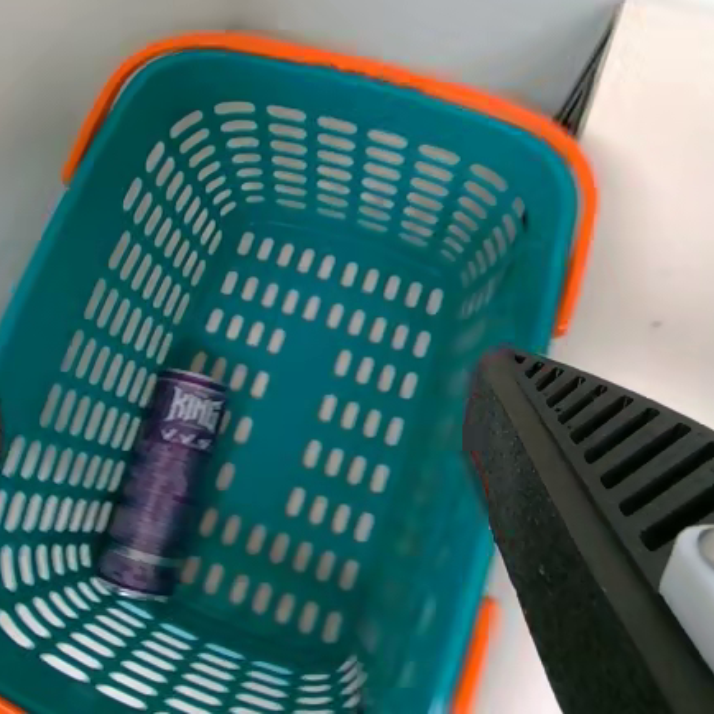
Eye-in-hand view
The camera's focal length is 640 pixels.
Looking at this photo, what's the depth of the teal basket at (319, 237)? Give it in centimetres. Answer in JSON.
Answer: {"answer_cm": 54.1}
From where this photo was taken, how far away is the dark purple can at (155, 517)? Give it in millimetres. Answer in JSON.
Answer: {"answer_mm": 434}
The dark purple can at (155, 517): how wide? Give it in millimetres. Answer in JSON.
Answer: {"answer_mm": 50}
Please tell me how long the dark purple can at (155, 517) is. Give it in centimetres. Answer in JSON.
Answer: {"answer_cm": 15.3}
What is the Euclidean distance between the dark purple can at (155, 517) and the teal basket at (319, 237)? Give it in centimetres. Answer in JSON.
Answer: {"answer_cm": 25.6}
